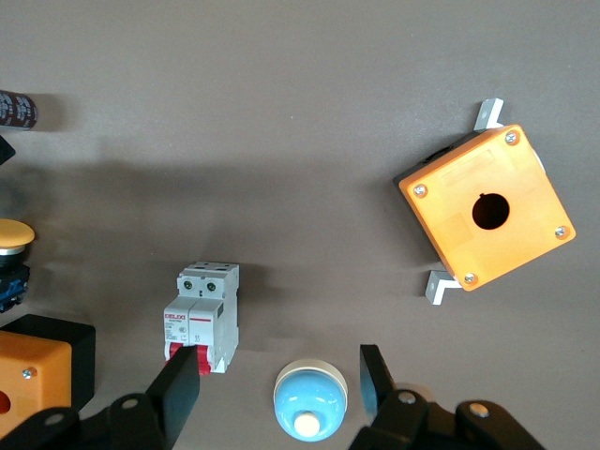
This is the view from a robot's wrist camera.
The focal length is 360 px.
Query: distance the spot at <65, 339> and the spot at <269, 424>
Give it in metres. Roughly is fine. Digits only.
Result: 0.19
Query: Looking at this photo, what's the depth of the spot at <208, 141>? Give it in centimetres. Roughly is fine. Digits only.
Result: 29
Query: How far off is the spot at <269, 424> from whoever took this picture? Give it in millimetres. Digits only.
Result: 332
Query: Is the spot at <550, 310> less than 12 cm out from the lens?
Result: No
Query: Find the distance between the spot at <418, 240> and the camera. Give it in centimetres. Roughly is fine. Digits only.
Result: 28
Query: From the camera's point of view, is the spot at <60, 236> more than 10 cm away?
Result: Yes
